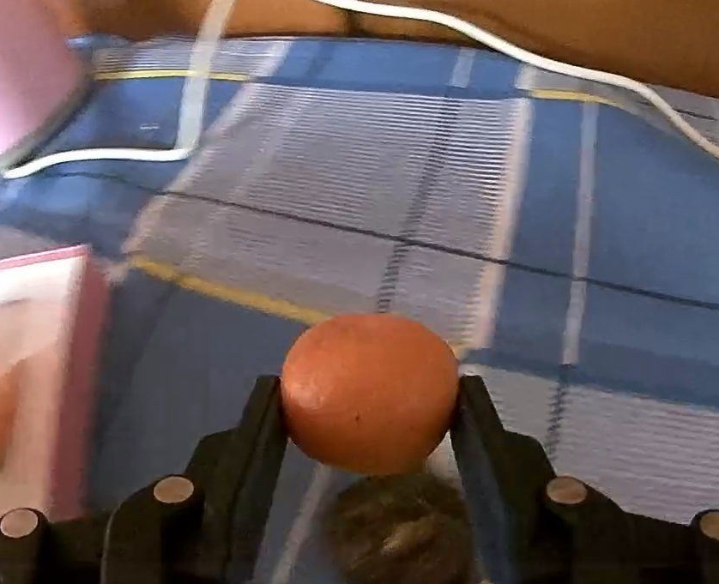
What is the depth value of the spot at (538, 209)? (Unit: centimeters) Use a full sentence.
The camera is separated from the spot at (538, 209) by 23.0 centimetres.
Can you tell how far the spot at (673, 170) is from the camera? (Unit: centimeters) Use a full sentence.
From where the picture was taken, the spot at (673, 170) is about 21.1 centimetres away.
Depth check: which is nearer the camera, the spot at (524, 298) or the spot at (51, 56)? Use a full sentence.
Of the spot at (524, 298) and the spot at (51, 56), nearest the camera position is the spot at (524, 298).
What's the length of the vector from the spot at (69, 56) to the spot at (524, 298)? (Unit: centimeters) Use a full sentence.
The segment joining the spot at (69, 56) and the spot at (524, 298) has a length of 35.2 centimetres.
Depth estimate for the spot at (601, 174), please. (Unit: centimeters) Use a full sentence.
Measured from the camera, the spot at (601, 174) is 22.7 centimetres away.
